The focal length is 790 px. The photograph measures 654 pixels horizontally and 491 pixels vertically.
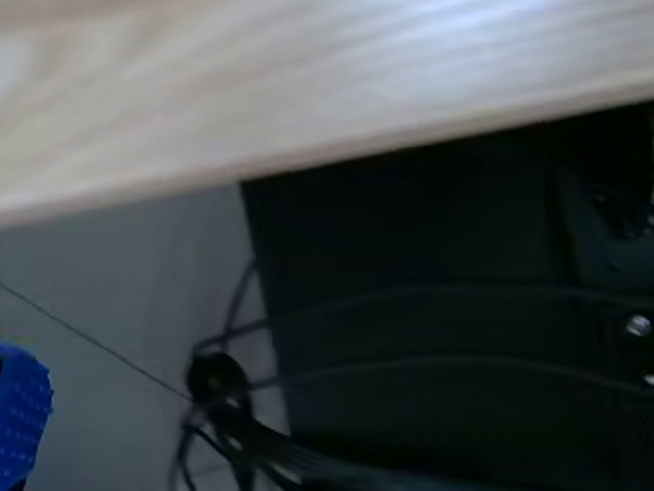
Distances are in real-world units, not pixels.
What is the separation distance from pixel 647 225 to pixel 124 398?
64.0cm

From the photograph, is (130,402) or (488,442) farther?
(130,402)

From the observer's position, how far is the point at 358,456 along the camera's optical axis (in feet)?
1.264

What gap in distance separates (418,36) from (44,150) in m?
0.082

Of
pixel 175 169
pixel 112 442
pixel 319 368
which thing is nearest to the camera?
pixel 175 169

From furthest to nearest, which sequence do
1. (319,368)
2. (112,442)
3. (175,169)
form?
(112,442) → (319,368) → (175,169)

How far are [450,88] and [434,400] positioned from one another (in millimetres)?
245

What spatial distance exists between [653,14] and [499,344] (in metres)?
0.239

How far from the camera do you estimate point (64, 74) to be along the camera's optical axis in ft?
0.546

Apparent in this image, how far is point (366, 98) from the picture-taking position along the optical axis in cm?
17.1

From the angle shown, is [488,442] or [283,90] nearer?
[283,90]

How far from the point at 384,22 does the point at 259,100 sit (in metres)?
0.032

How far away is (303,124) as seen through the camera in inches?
6.67

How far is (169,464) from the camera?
0.866 m

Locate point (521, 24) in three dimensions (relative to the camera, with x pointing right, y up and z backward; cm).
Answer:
(4.2, 4.7, -17.7)

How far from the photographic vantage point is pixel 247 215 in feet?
1.307

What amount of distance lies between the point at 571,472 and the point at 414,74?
0.285 m

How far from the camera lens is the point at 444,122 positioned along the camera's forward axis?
17.3cm

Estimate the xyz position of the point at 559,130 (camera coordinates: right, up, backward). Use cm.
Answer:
(11.8, 5.8, -41.4)

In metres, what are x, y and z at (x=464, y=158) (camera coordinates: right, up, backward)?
(0.069, 0.043, -0.409)

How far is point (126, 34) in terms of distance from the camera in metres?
0.169

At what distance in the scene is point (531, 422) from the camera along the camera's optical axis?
1.285ft

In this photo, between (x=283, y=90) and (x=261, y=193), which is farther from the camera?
(x=261, y=193)
